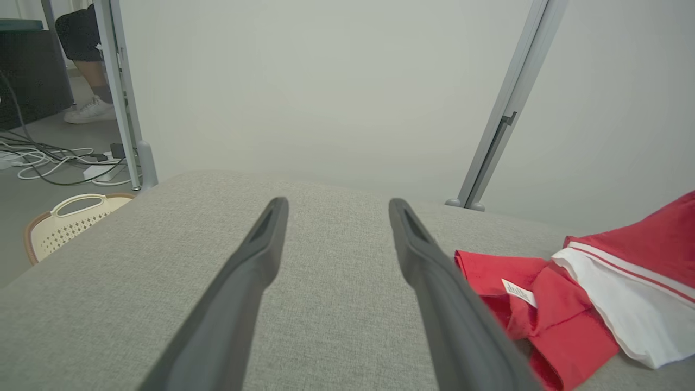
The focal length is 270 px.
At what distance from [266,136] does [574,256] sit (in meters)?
0.714

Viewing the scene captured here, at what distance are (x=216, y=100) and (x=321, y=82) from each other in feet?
0.996

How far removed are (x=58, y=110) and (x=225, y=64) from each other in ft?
5.577

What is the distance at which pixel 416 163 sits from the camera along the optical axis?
0.731 metres

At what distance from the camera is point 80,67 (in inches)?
57.90

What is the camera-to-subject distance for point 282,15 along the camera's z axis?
611 mm

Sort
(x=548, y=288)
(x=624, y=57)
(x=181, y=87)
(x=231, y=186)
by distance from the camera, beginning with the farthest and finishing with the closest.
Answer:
(x=181, y=87), (x=624, y=57), (x=231, y=186), (x=548, y=288)

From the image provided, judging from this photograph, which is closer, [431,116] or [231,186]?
[231,186]

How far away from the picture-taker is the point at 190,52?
67.8cm

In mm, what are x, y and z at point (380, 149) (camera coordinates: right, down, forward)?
(95, -111, 728)

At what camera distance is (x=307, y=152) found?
76.4 centimetres

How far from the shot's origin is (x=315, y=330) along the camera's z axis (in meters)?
0.228

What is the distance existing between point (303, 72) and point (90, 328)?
62.2 centimetres

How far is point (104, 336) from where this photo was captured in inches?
7.99

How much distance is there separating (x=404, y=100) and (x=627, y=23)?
0.493m

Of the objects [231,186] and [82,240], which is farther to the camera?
[231,186]

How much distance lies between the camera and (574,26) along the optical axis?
53.9 centimetres

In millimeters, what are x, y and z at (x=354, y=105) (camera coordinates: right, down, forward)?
(22, -218, 684)

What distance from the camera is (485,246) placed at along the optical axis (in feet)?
1.189

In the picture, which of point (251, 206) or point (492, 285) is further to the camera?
point (251, 206)

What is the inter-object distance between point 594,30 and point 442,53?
0.322 metres

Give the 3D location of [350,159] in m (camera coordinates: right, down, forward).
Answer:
(0.012, -0.085, 0.755)

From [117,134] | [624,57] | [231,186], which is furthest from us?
[117,134]
